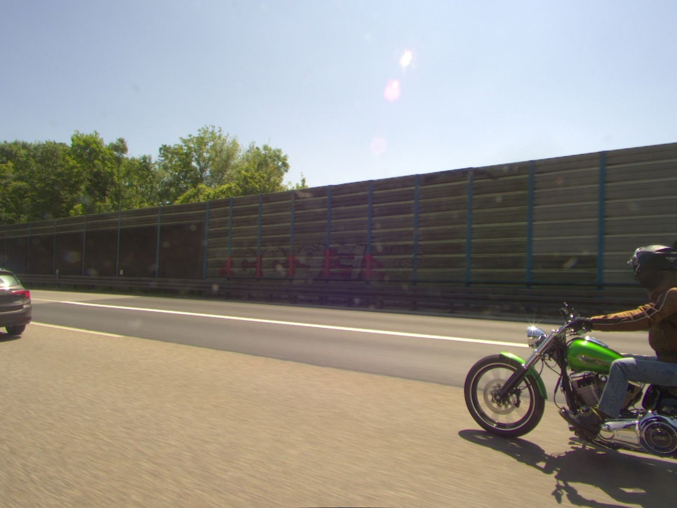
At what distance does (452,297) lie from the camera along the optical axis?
13.5 metres

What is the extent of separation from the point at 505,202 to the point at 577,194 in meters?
2.15

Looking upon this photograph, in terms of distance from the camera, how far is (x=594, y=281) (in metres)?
12.6

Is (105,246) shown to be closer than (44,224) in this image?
Yes

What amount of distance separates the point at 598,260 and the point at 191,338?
11.8 m

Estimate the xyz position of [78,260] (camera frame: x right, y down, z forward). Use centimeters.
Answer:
(-1797, 41, 2888)

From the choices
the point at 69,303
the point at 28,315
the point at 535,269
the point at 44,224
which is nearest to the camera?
the point at 28,315

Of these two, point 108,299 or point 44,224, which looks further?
point 44,224

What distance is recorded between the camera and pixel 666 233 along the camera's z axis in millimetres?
11750

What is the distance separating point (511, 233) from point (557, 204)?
5.30 ft

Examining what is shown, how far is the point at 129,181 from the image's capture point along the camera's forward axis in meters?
39.1

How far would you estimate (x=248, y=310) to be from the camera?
14.2 metres

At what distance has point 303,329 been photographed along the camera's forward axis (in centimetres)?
1006

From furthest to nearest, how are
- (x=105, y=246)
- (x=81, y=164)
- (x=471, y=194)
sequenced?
(x=81, y=164) → (x=105, y=246) → (x=471, y=194)

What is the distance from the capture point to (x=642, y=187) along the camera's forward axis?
12099 mm

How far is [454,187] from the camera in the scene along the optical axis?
1513cm

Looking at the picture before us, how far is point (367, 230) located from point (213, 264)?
368 inches

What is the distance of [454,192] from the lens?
1513 cm

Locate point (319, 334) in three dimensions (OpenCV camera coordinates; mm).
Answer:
(-432, 1741, 9351)

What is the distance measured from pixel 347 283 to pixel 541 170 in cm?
828

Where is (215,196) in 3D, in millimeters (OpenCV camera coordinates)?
(-7389, -3310, 25199)

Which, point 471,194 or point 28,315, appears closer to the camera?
point 28,315

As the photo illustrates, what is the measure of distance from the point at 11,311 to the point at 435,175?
13.0 m
